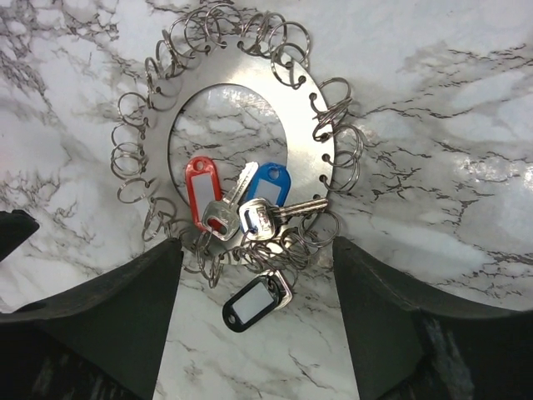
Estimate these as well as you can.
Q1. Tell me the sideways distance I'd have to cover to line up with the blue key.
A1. 0.8cm to the right or so.

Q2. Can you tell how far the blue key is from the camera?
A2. 19.2cm, roughly.

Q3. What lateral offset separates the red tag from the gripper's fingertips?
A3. Something like 3.6cm to the left.

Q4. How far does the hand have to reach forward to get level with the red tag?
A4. Roughly 6.6cm.

